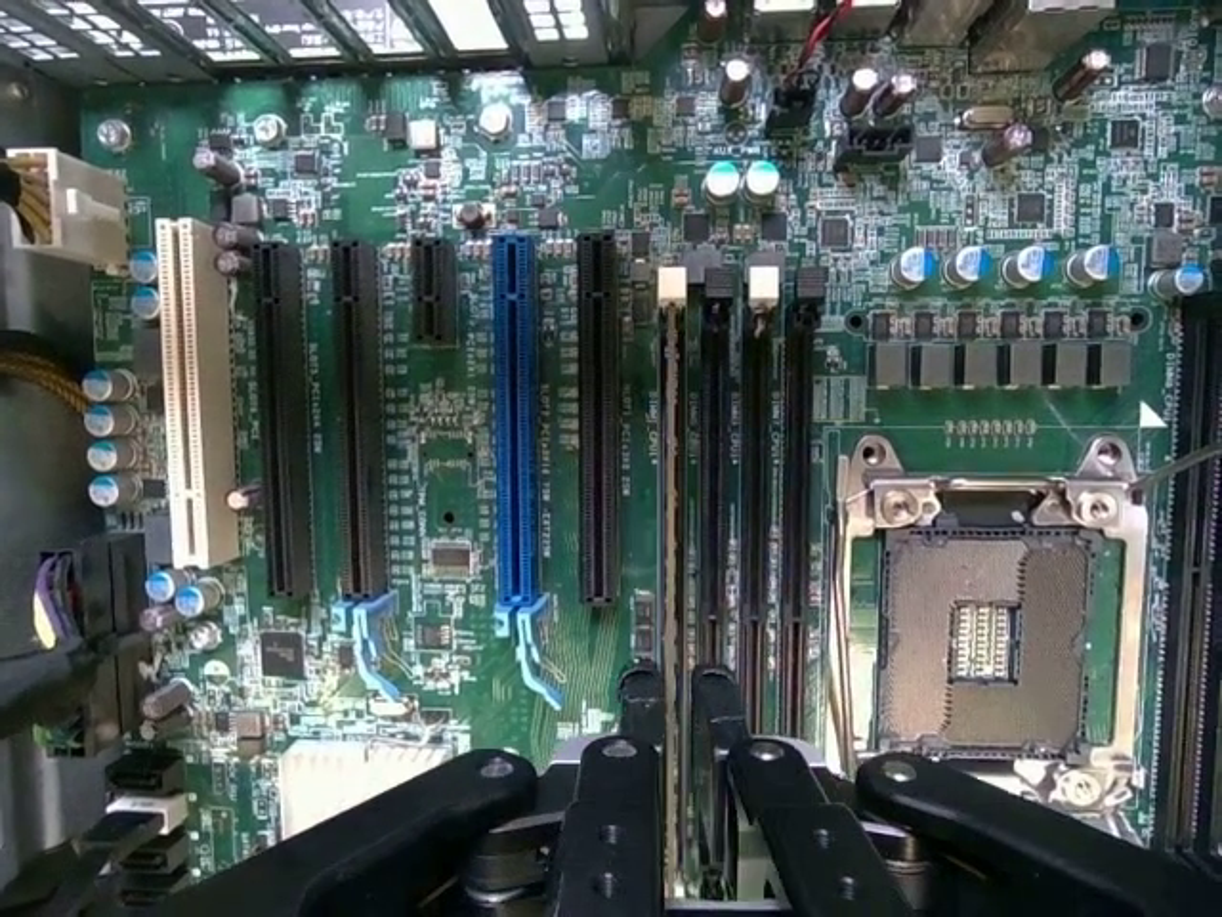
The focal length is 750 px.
A gripper closing on the empty processor socket needs an opening of about 0.05 m.
The distance between the lens and the ram is 0.19 m.
Of the green motherboard and the white latch, the one sitting further away is the green motherboard.
